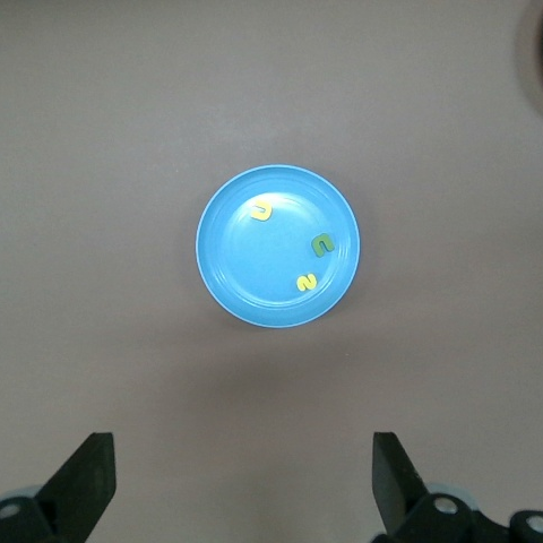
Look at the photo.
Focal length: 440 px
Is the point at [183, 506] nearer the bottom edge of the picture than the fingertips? Yes.
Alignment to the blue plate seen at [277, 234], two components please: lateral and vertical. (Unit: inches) Aiming the tool tip at the blue plate seen at [277, 234] without moving forward requires 0.6 inches right and 3.2 inches up.
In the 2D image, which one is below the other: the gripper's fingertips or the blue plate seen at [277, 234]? The gripper's fingertips appear below the blue plate seen at [277, 234] in the 2D image.
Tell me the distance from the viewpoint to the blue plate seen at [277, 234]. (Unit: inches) The z-distance from the camera to the blue plate seen at [277, 234] is 21.6 inches.
